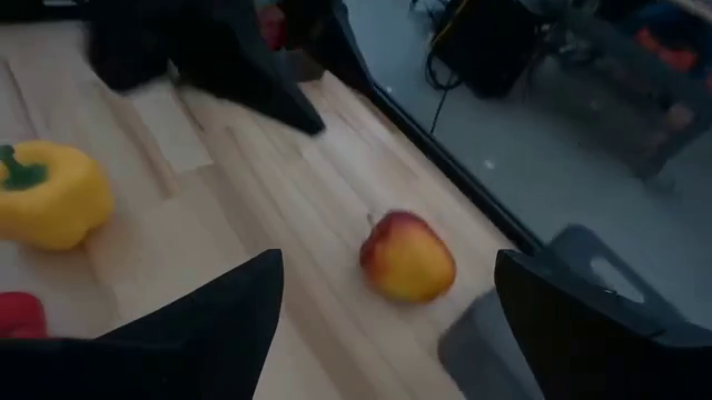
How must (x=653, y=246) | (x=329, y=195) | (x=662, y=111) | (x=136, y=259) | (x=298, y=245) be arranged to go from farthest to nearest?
(x=662, y=111) > (x=653, y=246) > (x=329, y=195) > (x=298, y=245) > (x=136, y=259)

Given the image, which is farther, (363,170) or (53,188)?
(363,170)

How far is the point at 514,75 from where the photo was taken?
87.81 inches

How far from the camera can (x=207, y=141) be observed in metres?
0.411

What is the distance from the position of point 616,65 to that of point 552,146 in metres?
0.880

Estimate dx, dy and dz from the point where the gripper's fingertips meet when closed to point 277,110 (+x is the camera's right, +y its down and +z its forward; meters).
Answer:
(-0.055, -0.069, 0.089)

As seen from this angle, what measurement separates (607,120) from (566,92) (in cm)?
34.3

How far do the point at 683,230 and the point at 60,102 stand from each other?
2.664 meters

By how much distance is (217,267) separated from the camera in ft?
1.063

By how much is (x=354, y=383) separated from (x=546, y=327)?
248 millimetres

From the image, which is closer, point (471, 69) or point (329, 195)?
point (329, 195)

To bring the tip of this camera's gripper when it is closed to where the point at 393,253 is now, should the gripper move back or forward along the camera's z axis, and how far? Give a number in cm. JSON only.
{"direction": "forward", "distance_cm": 19.9}

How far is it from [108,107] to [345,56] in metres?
0.313

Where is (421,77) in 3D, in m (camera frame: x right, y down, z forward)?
(0.391, -0.787, 2.276)

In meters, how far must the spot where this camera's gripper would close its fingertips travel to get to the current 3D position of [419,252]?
0.204

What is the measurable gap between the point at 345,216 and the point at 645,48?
2.707 m

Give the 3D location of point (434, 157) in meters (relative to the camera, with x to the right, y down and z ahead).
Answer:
(0.102, -0.061, 0.489)

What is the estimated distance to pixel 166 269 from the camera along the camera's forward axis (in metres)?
0.310

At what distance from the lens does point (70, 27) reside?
18.47 inches

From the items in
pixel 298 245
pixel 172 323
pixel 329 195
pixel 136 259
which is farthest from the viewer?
pixel 329 195

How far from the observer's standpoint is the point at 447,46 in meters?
2.333

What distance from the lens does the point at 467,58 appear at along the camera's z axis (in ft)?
7.466

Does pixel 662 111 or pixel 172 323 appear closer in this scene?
pixel 172 323

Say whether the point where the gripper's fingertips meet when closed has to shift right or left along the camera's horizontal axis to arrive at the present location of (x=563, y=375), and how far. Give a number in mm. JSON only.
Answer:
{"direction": "right", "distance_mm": 33}

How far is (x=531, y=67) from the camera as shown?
92.73 inches

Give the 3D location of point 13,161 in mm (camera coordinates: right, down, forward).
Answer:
(-237, -28, 247)

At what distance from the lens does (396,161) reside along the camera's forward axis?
1.557 feet
